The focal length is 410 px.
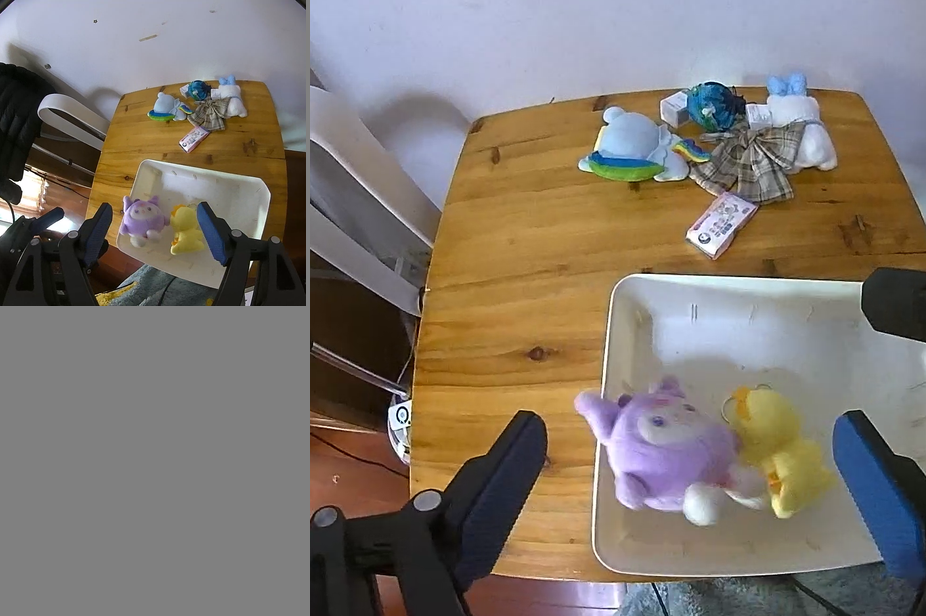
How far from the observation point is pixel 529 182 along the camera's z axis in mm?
496

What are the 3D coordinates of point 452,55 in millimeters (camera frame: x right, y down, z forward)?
(-255, -355, 458)

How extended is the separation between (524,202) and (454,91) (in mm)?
250

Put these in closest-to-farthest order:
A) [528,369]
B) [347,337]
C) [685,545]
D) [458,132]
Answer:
[685,545] < [528,369] < [458,132] < [347,337]

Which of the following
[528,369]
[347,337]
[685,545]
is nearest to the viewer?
[685,545]

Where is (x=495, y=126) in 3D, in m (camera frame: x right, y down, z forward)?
(-0.199, -0.276, 0.557)

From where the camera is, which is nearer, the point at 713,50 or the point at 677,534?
the point at 677,534

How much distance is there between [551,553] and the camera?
320 mm

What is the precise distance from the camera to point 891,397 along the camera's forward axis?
32.1cm

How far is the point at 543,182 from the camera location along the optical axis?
49.2cm

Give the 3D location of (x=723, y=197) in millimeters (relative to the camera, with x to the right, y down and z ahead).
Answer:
(117, -125, 431)

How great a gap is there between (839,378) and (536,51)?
22.39 inches

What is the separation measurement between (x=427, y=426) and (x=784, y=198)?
0.482 metres

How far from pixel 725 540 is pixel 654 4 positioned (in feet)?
2.036

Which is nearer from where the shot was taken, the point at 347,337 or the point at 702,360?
the point at 702,360

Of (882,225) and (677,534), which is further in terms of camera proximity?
(882,225)

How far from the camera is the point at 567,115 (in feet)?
1.771

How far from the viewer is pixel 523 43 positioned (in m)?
0.463

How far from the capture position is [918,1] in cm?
31.9

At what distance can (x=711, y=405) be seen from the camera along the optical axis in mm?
351

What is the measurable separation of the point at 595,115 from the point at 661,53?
5.28 inches

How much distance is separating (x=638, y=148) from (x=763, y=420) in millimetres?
321

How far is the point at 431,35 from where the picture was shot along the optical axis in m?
0.417
